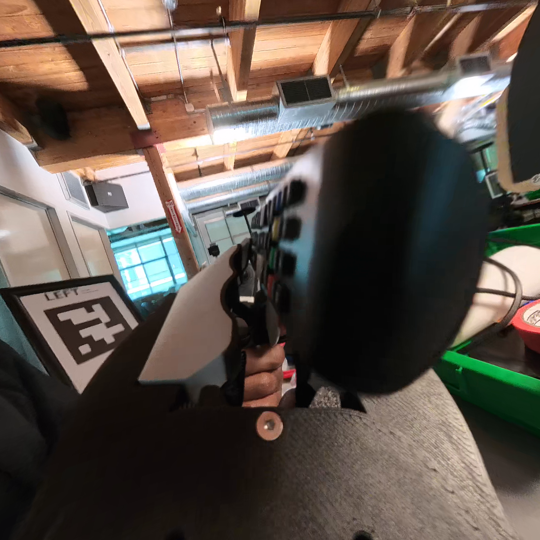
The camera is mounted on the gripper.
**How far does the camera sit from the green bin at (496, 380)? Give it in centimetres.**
Estimated at 15.1cm.

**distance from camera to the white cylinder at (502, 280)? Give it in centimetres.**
27.2cm or so.

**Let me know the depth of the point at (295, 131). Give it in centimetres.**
I'd estimate 424.7cm.

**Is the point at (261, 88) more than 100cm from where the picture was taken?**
yes

